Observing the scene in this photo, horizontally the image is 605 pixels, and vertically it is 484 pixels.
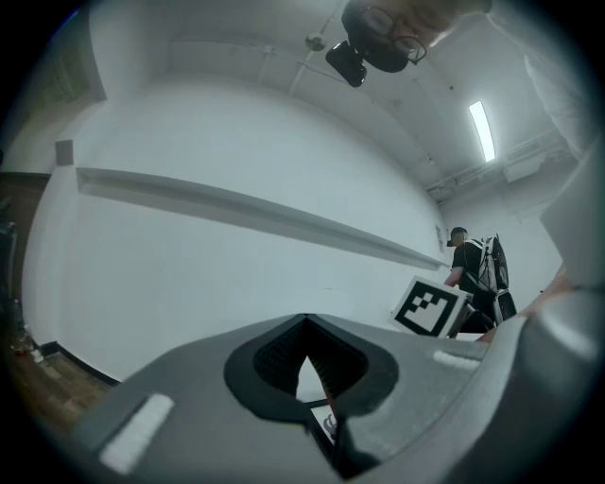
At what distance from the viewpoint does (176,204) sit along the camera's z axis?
705mm

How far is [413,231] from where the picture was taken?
5.314ft

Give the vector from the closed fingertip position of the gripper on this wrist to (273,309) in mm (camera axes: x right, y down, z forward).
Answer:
(-196, 373, 722)

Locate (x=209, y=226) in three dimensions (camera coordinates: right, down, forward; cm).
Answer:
(-57.6, -9.3, 77.8)

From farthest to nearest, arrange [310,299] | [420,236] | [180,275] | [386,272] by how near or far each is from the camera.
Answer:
[420,236]
[386,272]
[310,299]
[180,275]

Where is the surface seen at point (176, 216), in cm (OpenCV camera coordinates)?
(-78.0, -15.7, 69.6)

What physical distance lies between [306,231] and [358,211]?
498 mm

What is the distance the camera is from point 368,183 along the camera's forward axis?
4.348 ft

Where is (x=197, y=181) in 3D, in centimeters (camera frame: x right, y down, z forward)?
(-60.6, -34.5, 66.5)

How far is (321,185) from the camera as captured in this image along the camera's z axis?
1.038 meters

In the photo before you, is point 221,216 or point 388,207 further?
point 388,207

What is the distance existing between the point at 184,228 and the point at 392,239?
1743 millimetres

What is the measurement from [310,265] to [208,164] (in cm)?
93.6

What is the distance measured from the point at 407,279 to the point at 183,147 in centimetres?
251.4

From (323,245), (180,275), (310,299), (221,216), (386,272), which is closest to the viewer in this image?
(180,275)

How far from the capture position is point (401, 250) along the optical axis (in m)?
1.551

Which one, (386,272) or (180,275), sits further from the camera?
(386,272)

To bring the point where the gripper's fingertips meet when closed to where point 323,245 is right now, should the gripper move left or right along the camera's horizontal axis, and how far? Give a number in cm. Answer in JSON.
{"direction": "right", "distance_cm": 14.7}

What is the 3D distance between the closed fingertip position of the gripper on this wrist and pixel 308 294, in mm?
905

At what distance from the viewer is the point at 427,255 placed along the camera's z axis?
1740 millimetres

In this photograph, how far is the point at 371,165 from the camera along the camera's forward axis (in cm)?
144.2

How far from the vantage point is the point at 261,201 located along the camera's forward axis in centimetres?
84.8

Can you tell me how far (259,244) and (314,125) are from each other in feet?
4.126

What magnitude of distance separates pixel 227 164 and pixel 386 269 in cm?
167.0

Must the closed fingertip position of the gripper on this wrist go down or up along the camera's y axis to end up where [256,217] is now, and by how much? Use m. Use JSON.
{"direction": "up", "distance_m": 0.211}

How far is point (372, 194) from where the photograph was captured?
132.4 centimetres

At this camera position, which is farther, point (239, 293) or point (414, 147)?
point (414, 147)
